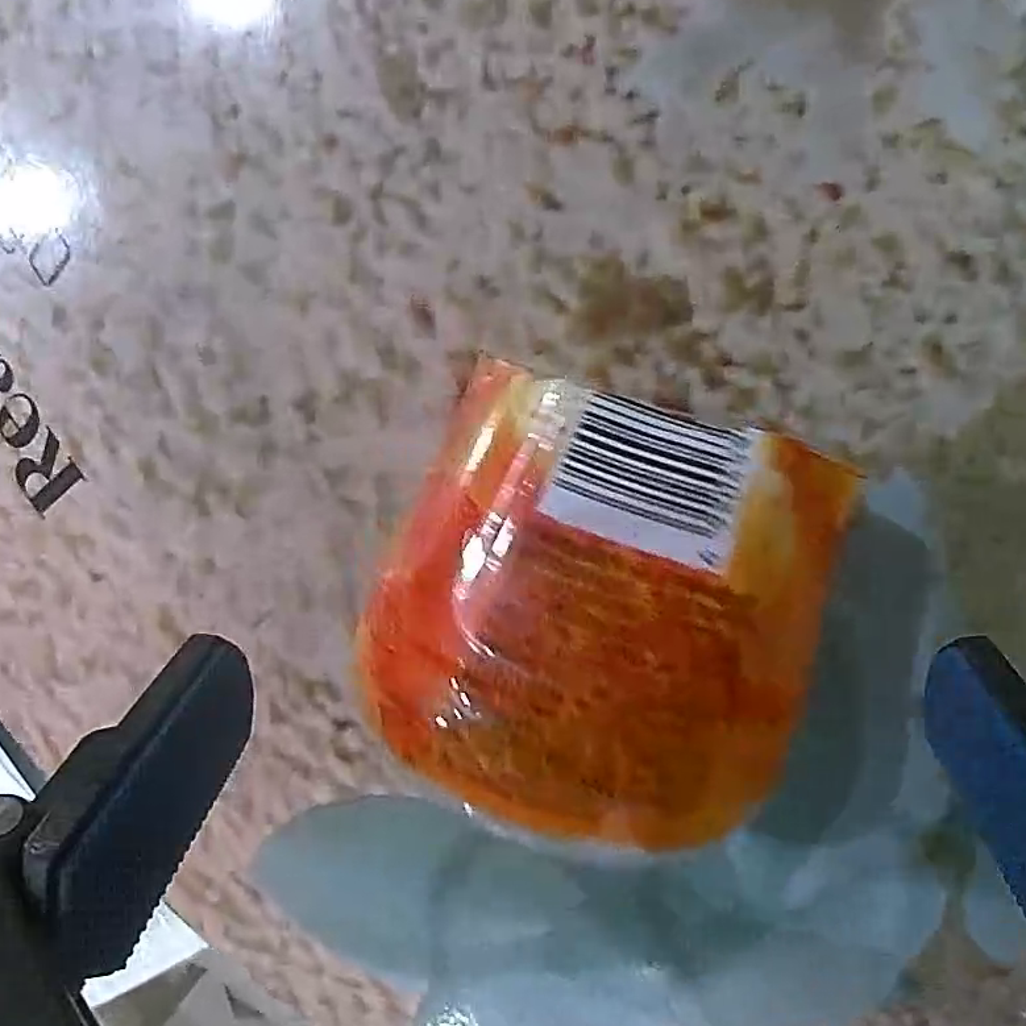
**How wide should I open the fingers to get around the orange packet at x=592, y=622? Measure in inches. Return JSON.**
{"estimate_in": 2}

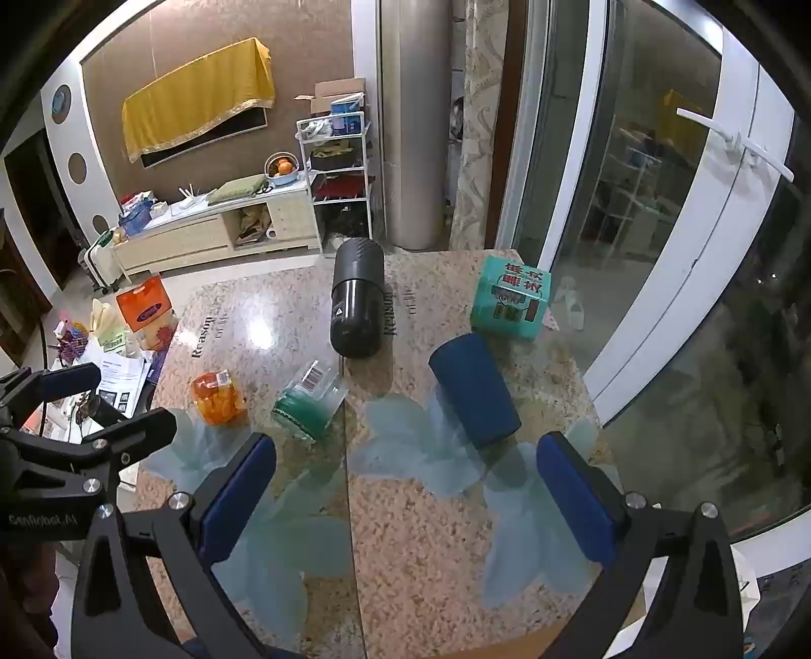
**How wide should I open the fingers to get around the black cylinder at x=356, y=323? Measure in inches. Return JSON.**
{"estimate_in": 3}

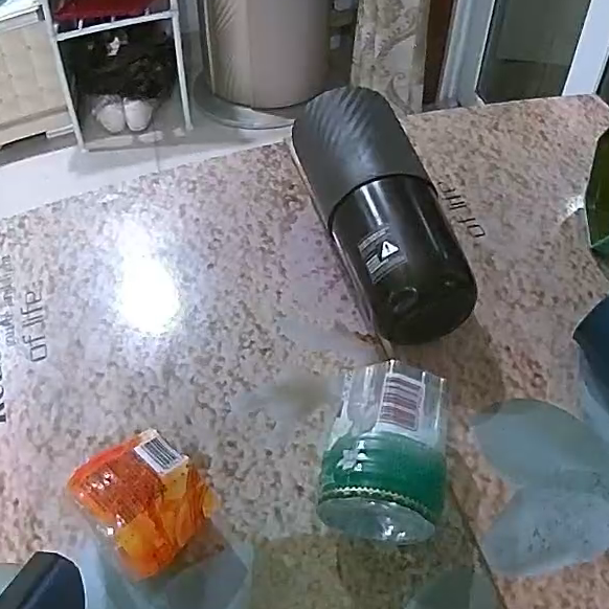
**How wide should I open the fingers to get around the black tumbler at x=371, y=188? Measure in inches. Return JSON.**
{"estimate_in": 3}

